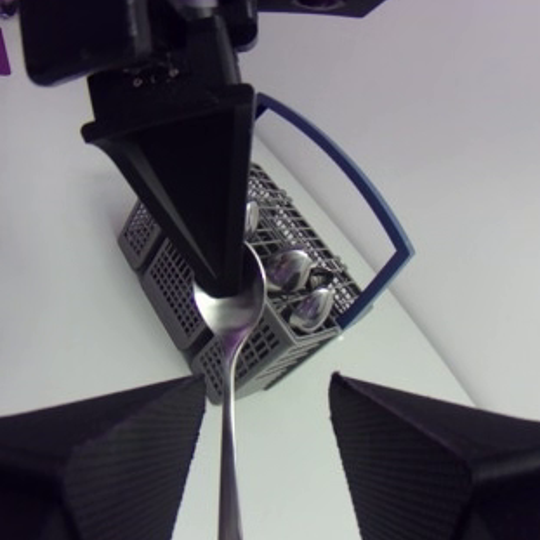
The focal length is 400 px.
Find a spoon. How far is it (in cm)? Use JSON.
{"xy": [290, 264], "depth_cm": 28.7}
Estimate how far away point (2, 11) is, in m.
0.563
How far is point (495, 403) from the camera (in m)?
0.681
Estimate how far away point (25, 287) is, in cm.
29.7
